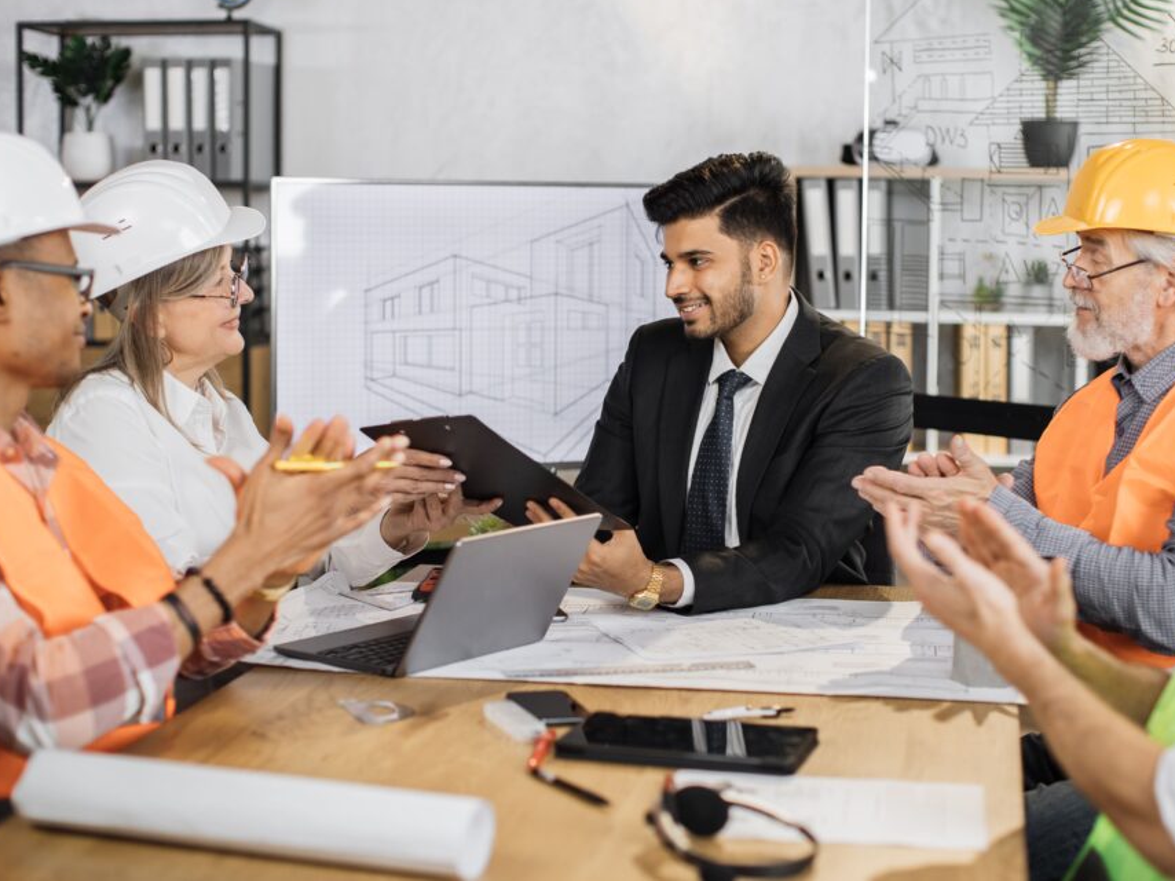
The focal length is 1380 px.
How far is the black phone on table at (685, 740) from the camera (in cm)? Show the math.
Edge pixels: (561, 735), (813, 751)
True span ~ 25.3 cm
Span in pixels = sqrt((813 - 561)**2 + (751 - 735)**2) = 253 px
Distance from the camera = focal length * true span / span in pixels = 1380 * 25.3 / 253 = 138.0 cm
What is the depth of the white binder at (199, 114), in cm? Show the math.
Edge pixels: (205, 62), (205, 174)
True span ~ 36.6 cm
Span in pixels = 174 - 62 = 112 px
Distance from the camera = focal length * true span / span in pixels = 1380 * 36.6 / 112 = 451.0 cm
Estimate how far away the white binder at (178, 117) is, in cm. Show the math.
Edge pixels: (177, 62), (176, 160)
True span ~ 31.8 cm
Span in pixels = sqrt((177 - 176)**2 + (160 - 62)**2) = 98 px
Distance from the camera = focal length * true span / span in pixels = 1380 * 31.8 / 98 = 447.8 cm
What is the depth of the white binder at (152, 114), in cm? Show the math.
Edge pixels: (152, 60), (155, 157)
True span ~ 32.0 cm
Span in pixels = sqrt((155 - 152)**2 + (157 - 60)**2) = 97 px
Distance from the camera = focal length * true span / span in pixels = 1380 * 32.0 / 97 = 455.3 cm
